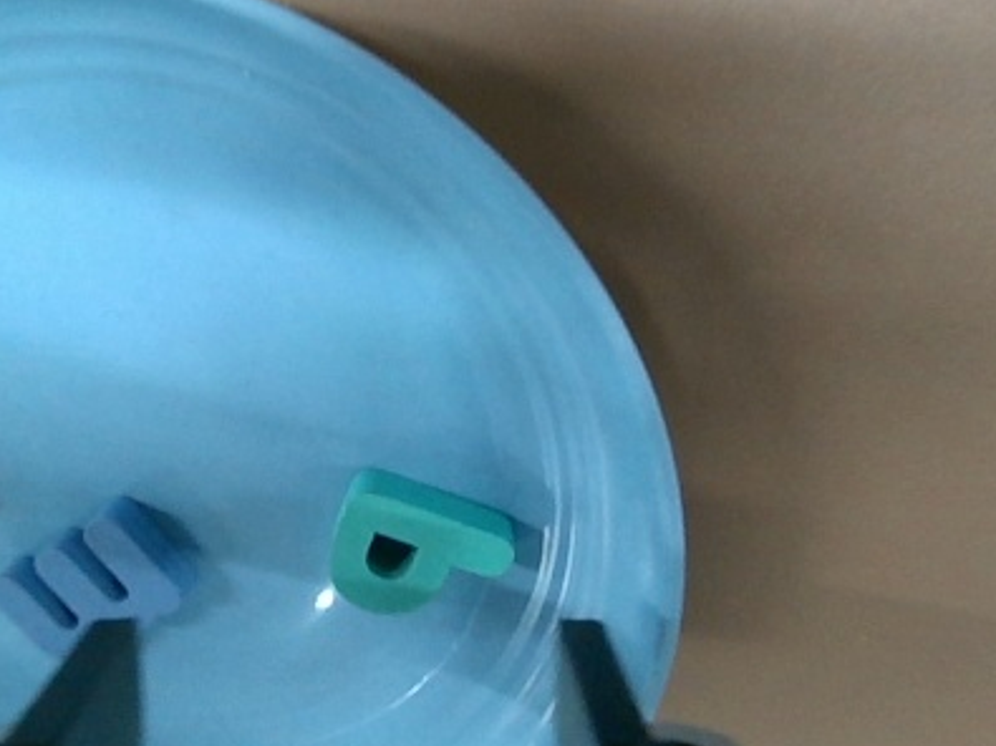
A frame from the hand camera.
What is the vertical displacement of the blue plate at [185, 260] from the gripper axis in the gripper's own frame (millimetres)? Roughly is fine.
67mm up
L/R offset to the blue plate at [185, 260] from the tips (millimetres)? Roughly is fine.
28mm left
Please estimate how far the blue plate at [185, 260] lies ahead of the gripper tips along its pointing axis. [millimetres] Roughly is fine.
11mm
